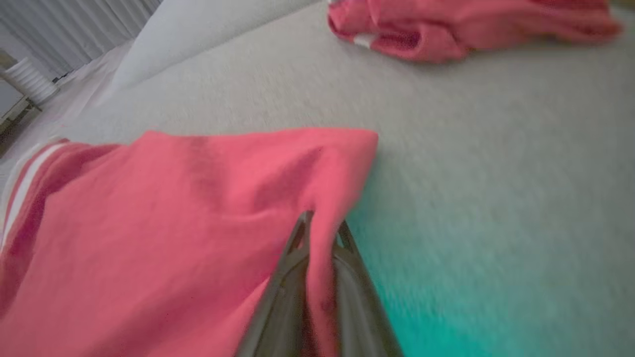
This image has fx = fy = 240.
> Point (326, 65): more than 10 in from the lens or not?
no
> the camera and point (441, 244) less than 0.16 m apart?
yes
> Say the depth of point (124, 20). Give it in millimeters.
approximately 2522 mm
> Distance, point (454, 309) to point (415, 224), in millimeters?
approximately 35 mm
